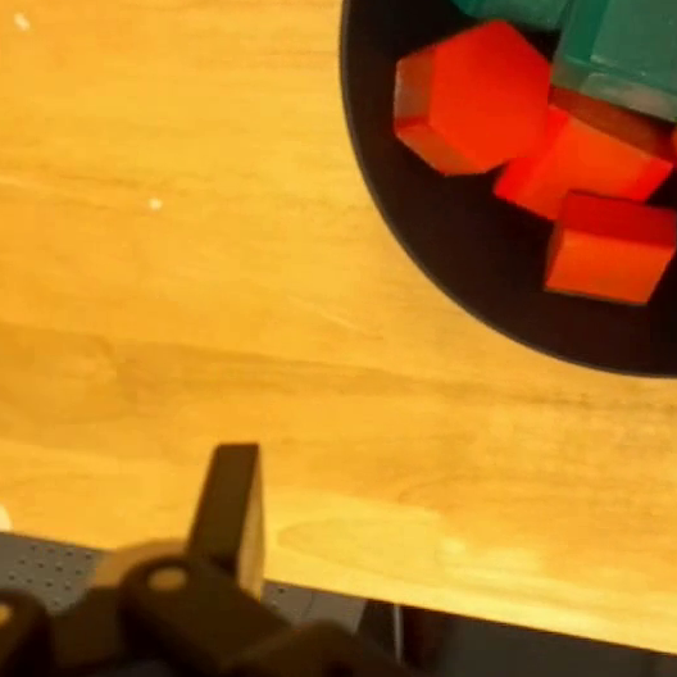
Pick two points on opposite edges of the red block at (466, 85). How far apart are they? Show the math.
True span ≈ 3.7 cm
Edge pixels: (447, 40), (500, 165)
Span in pixels = √((500 - 447)² + (165 - 40)²) = 136 px
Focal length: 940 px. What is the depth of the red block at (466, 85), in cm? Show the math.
Depth = focal length × true span / span in pixels = 940 × 3.7 / 136 = 25.6 cm
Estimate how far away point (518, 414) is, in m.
0.383
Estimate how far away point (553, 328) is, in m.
0.283
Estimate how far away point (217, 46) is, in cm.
32.4
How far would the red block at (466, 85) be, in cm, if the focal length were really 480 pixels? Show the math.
Depth = focal length × true span / span in pixels = 480 × 3.7 / 136 = 13.1 cm
